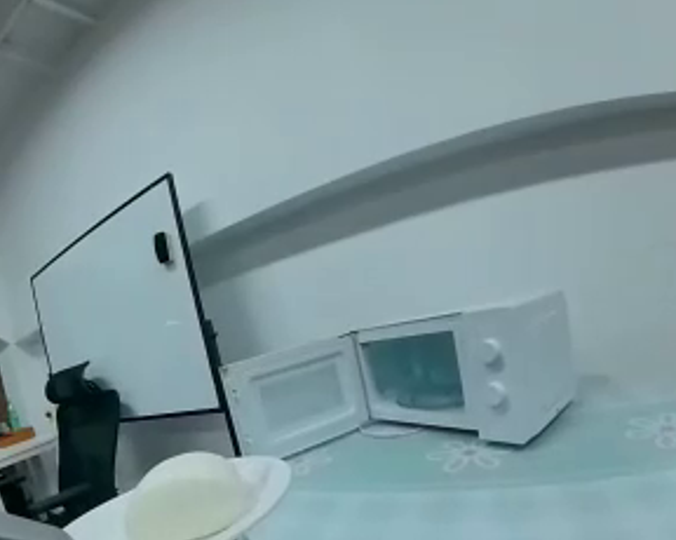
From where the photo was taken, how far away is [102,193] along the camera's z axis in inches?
62.34

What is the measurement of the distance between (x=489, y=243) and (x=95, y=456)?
5.708 ft

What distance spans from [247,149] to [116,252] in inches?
27.08

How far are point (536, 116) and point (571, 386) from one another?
2.470 ft

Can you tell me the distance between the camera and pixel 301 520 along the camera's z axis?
46.9 centimetres

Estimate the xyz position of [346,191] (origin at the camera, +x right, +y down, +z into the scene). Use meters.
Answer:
(0.033, -0.284, 1.335)

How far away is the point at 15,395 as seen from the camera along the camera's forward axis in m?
1.87

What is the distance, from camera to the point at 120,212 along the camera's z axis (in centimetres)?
132.3

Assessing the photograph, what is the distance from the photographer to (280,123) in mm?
1283

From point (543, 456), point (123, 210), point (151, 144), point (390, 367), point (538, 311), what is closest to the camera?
point (543, 456)

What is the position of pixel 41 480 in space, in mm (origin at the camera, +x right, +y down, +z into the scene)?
(-2229, 1522, 1752)

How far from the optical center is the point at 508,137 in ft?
3.81

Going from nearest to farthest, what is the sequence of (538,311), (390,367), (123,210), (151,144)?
(538,311) → (390,367) → (123,210) → (151,144)

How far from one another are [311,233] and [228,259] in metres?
0.38

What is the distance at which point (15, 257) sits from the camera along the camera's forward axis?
1911 millimetres

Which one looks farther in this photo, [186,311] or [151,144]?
[151,144]

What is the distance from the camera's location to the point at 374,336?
0.90 meters

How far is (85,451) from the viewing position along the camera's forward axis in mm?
1148

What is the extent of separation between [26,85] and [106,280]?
6.122 ft

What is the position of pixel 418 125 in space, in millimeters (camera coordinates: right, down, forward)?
(255, -445, 1133)

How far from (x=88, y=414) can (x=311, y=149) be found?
1.44 meters

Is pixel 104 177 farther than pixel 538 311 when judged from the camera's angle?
Yes

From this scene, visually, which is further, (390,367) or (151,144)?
(151,144)
